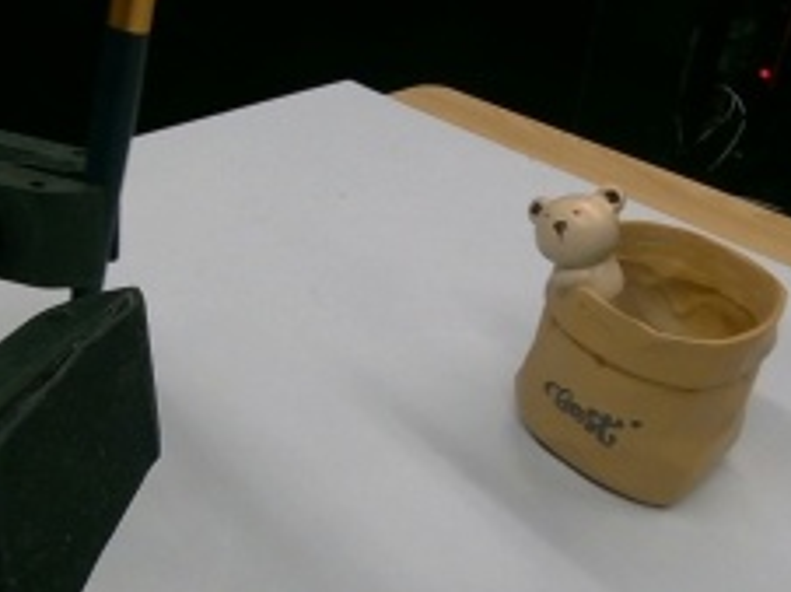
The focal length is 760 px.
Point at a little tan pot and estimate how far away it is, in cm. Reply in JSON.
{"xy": [635, 376], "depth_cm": 24.5}
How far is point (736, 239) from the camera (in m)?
0.48
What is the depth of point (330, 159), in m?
0.51
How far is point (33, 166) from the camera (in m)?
0.16
